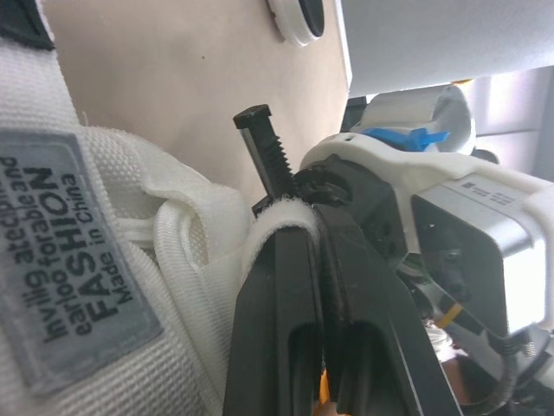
Where in the image can you see a white strap? (x=274, y=213)
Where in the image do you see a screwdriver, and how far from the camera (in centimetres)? This photo doesn't show any screwdriver.
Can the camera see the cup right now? No
